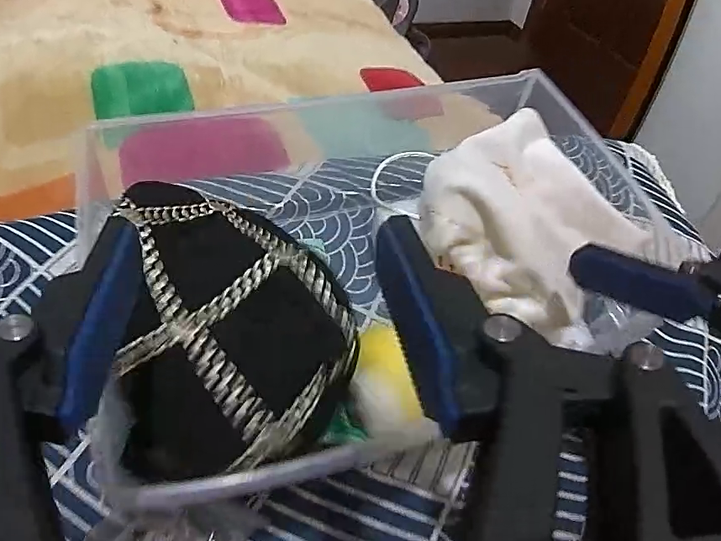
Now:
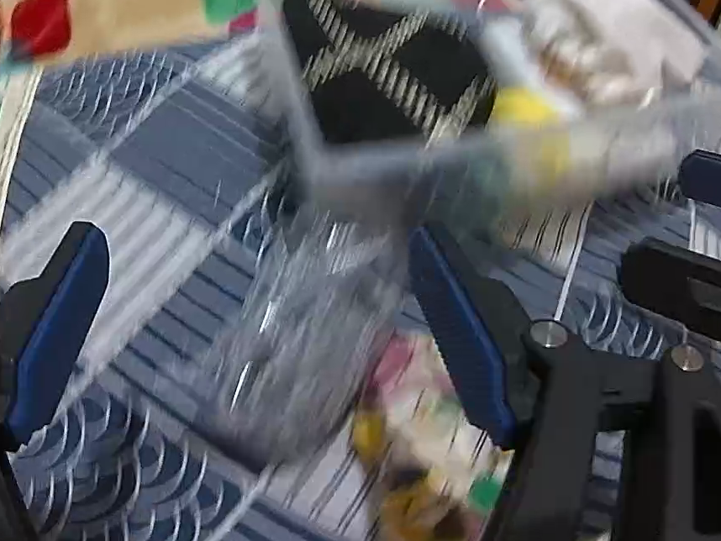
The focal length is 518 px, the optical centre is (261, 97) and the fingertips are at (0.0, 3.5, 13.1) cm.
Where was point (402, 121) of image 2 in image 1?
[222, 421]
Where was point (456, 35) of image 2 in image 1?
[315, 284]
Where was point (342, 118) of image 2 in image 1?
[154, 411]
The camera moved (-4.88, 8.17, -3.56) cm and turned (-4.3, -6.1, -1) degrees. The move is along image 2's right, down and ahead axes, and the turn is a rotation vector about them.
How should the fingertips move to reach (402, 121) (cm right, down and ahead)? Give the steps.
In image 1: (222, 421)
Lens distortion: too large to triangulate
Depth ≈ 17.9 cm
Right of the camera = (x − centre x) × depth / focal length = (402 − 261) × 17.9 / 518 = 4.9 cm
Down from the camera = (y − centre y) × depth / focal length = (121 − 97) × 17.9 / 518 = 0.8 cm
Offset = (right, down, depth) − fingertips = (4.9, 0.8, 17.9) − (0.0, 3.5, 13.1) = (4.9, -2.7, 4.8) cm
Between the fingers? no
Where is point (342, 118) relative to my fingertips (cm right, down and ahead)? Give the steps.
In image 1: (154, 411)
Lens distortion: too large to triangulate
Depth ≈ 18.2 cm
Right of the camera = (x − centre x) × depth / focal length = (342 − 261) × 18.2 / 518 = 2.8 cm
Down from the camera = (y − centre y) × depth / focal length = (118 − 97) × 18.2 / 518 = 0.7 cm
Offset = (right, down, depth) − fingertips = (2.8, 0.7, 18.2) − (0.0, 3.5, 13.1) = (2.8, -2.8, 5.1) cm
Between the fingers? no
